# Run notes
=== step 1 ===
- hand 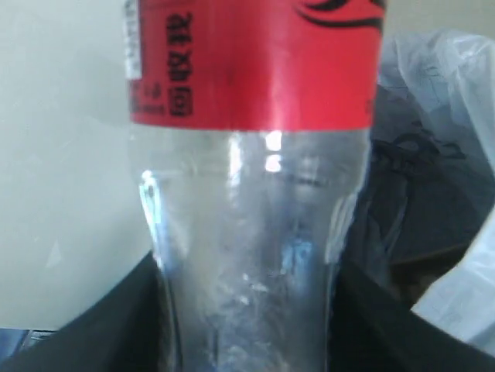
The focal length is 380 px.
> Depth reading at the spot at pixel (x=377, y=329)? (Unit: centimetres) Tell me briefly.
About 7.2 centimeters from the camera.
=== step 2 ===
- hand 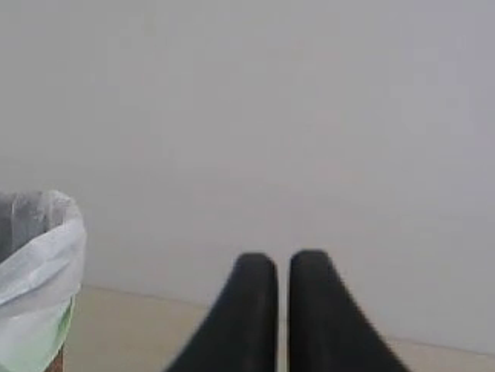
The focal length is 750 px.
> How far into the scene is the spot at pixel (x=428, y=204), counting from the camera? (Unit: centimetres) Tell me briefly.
About 80.9 centimeters from the camera.
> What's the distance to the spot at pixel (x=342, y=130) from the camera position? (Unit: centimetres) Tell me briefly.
80.6 centimeters from the camera.
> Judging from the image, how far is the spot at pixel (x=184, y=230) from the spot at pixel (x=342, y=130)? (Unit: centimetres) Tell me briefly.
Around 24.5 centimeters, point to point.
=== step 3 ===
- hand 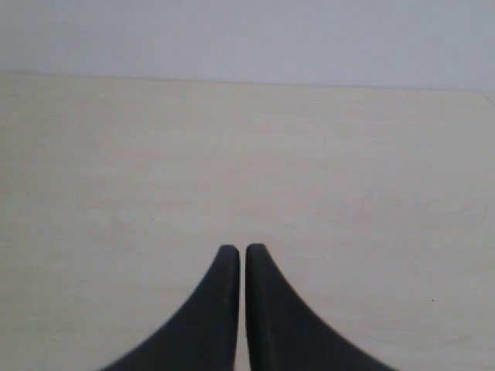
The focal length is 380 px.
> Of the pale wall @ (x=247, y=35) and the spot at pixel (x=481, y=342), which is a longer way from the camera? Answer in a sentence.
The pale wall @ (x=247, y=35) is further.
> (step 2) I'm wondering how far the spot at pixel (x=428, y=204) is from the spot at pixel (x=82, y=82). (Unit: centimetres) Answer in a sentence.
They're about 42.2 centimeters apart.
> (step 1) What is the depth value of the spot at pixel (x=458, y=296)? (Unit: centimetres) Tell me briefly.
17.1 centimeters or so.
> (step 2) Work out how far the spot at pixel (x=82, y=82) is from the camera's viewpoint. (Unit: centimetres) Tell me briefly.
89.3 centimeters.
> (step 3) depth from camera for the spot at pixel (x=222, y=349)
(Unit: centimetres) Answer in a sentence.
The camera is 6.5 centimeters from the spot at pixel (x=222, y=349).
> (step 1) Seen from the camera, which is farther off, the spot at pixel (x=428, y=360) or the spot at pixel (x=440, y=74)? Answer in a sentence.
The farther one is the spot at pixel (x=440, y=74).
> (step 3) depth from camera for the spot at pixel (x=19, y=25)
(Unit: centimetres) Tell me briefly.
Roughly 61.5 centimeters from the viewpoint.
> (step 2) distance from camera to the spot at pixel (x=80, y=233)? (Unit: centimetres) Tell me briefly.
Approximately 63.2 centimeters.
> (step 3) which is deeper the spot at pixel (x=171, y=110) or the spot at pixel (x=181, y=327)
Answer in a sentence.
The farther one is the spot at pixel (x=171, y=110).
